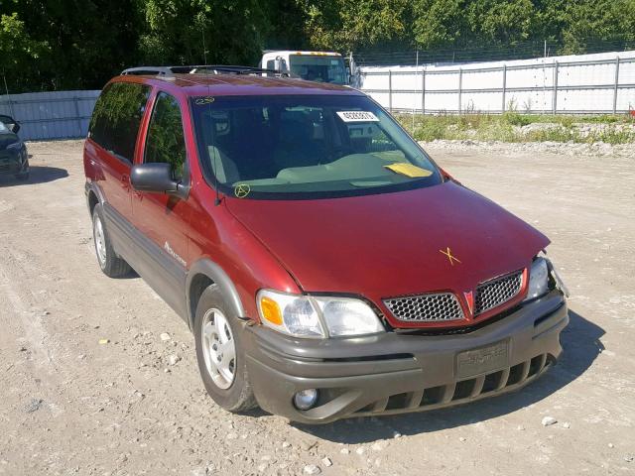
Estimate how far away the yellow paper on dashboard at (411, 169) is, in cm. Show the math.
Edges: (390, 164), (429, 176)
Actual size ≈ 28.1 cm
Apparent size = √((429 - 390)² + (176 - 164)²) = 41 px
Focal length ≈ 660 px
Depth = focal length × actual size / apparent size = 660 × 28.1 / 41 = 452.3 cm
